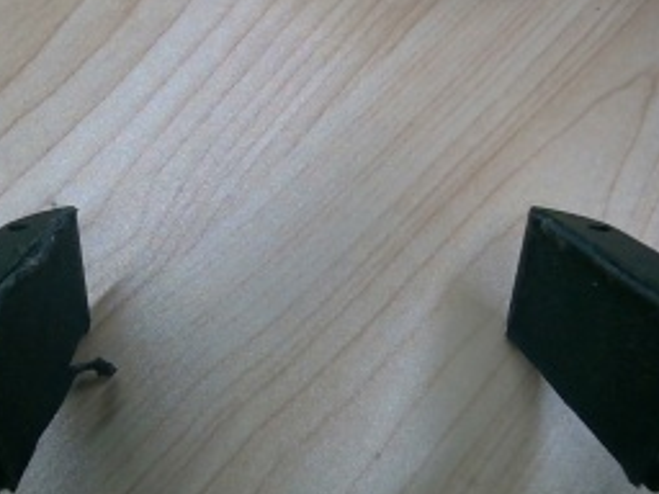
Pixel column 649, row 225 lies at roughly 119 mm from the camera.
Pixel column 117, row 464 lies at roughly 87 mm from the camera.
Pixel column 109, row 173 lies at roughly 110 mm from the camera.
